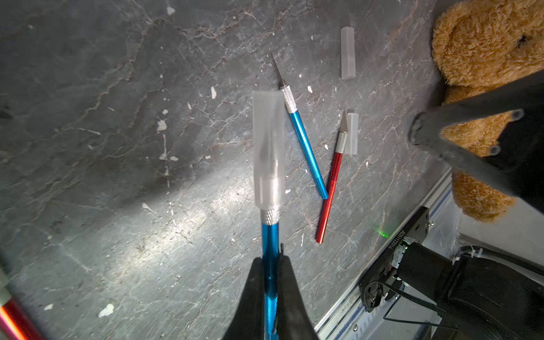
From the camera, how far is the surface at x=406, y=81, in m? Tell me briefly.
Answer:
It's roughly 0.244 m from the lens.
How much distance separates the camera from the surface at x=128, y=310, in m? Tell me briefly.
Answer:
0.123 m, roughly.
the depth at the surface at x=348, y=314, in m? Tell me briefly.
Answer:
Maybe 0.285 m.
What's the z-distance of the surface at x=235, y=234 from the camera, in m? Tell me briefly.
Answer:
It's 0.155 m away.
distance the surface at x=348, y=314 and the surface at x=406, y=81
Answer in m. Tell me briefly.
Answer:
Around 0.318 m, point to point.
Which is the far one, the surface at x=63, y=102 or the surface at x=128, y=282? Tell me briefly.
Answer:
That's the surface at x=128, y=282.
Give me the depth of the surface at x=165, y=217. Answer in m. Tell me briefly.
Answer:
I'd estimate 0.124 m.
